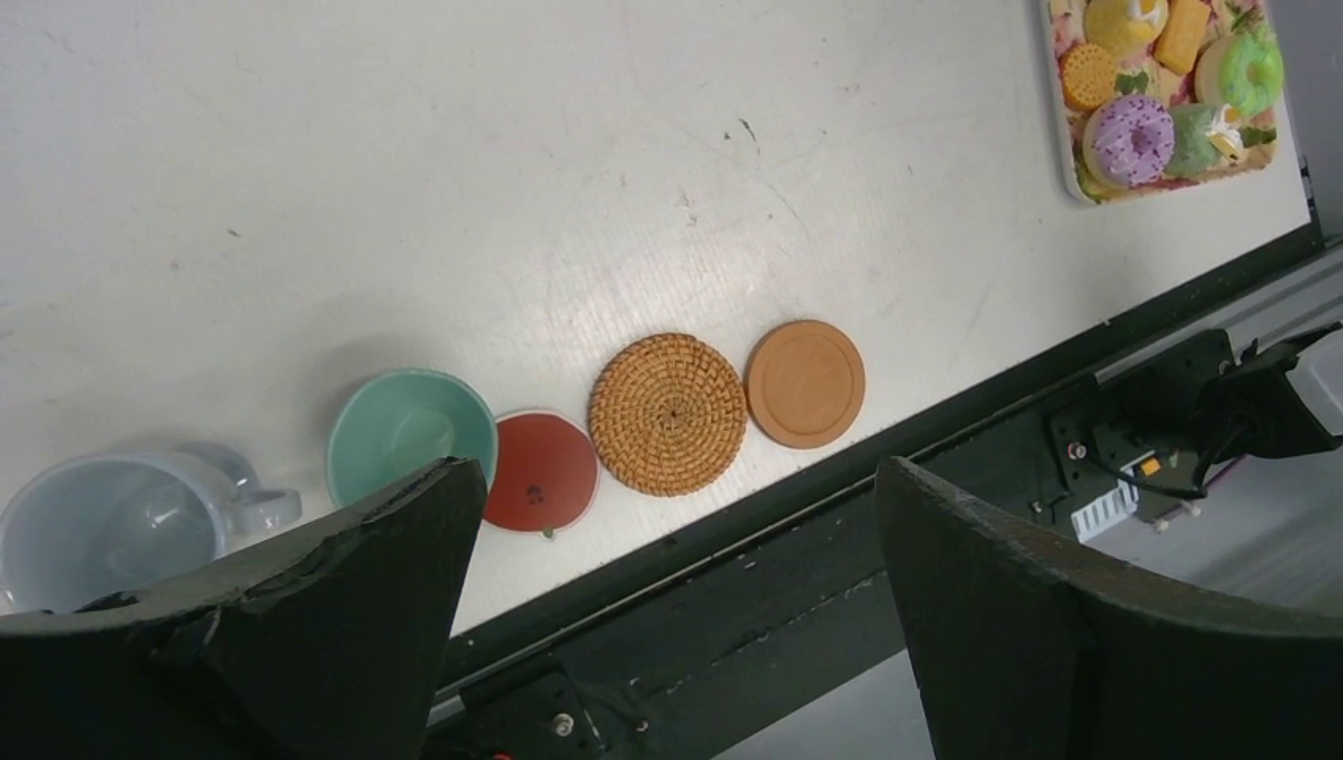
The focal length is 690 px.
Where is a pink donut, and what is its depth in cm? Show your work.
Location: (1131, 127)
Edges: (1129, 95), (1129, 187)
Size in pixels = 187 - 95 = 92 px
True size ≈ 6.7 cm
Distance = focal length · true size / size in pixels = 690 · 6.7 / 92 = 50.2 cm
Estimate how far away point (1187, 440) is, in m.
0.53
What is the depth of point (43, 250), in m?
0.36
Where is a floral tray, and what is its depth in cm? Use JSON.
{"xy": [1144, 78], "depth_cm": 54.5}
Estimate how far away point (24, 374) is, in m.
0.37
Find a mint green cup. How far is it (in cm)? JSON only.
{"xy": [417, 418], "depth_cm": 41.4}
